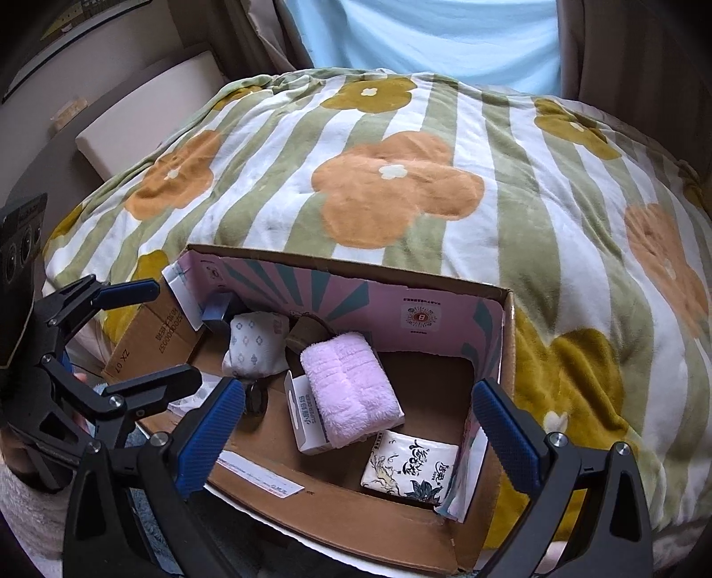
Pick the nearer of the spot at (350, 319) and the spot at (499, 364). Going with the spot at (499, 364).
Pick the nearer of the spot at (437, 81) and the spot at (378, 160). Going with the spot at (378, 160).
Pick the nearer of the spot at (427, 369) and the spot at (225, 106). Going with the spot at (427, 369).
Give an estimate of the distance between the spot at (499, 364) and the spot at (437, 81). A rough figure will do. I get 79 cm.
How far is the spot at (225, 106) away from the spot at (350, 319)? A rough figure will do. Estimated: 71 cm.
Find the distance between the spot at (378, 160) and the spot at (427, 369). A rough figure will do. Roughly 34 cm in a straight line.
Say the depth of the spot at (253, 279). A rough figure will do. Estimated at 24 cm.
